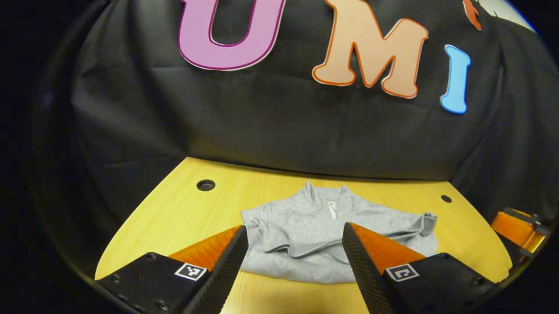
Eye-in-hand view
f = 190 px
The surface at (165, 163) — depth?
about 56.2 cm
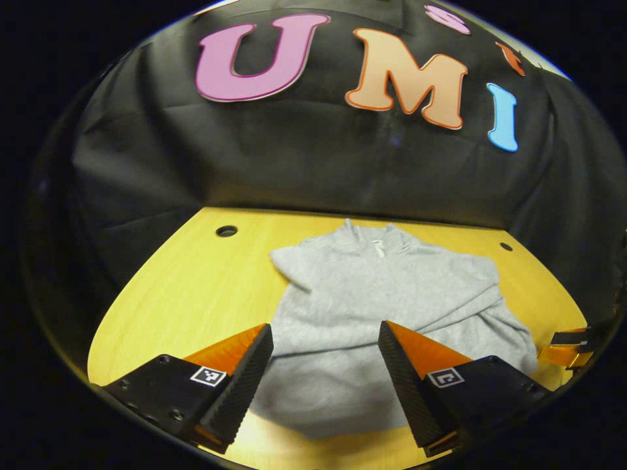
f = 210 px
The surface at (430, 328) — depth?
about 23.4 cm
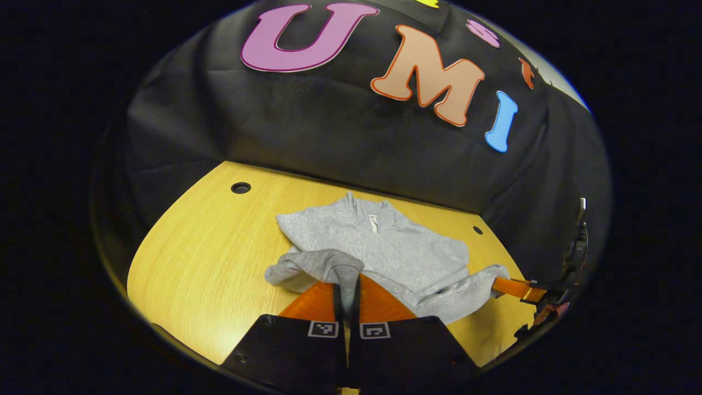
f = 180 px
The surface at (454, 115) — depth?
about 37.5 cm
